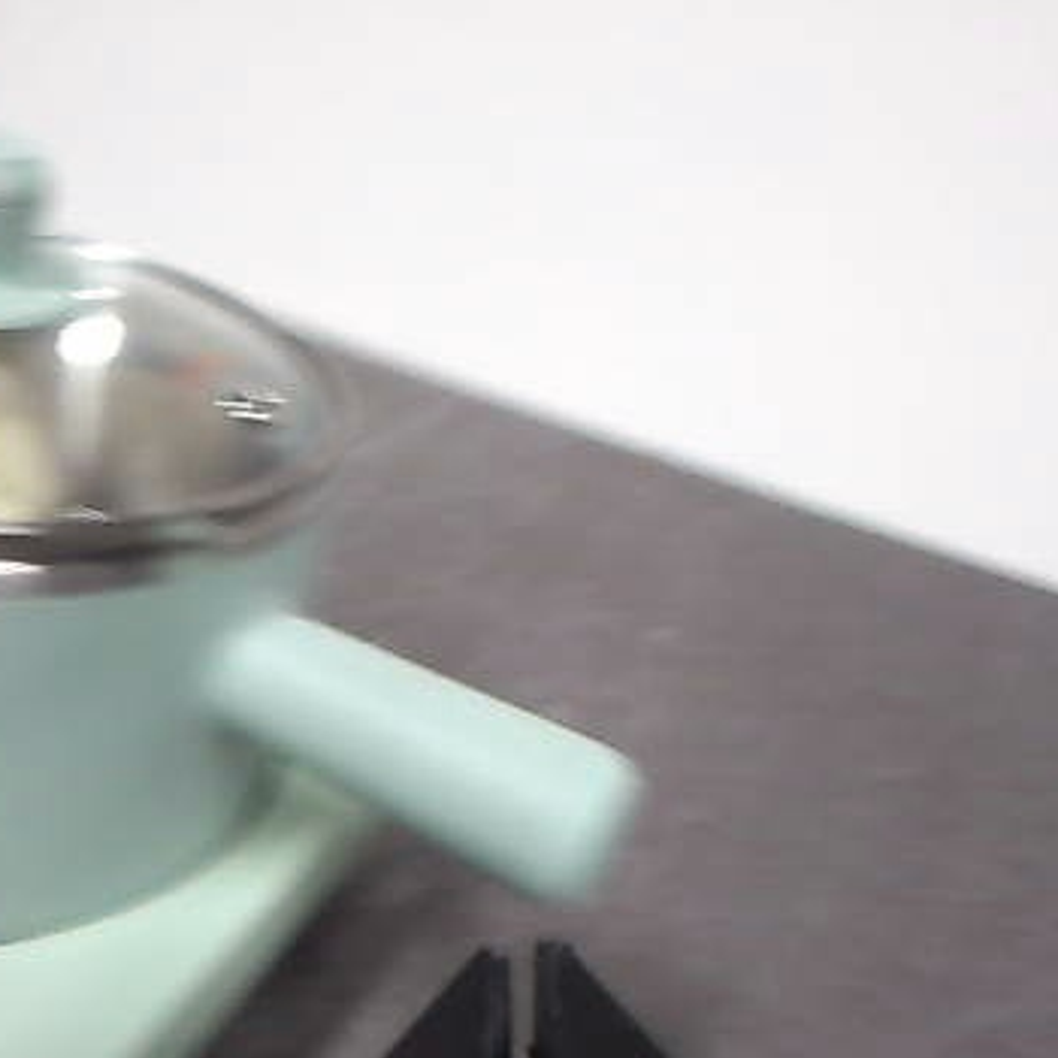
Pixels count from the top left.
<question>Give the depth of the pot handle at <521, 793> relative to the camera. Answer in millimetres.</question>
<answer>240 mm</answer>
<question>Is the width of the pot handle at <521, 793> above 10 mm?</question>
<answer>Yes</answer>
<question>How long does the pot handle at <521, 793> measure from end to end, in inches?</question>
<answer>3.3 in</answer>
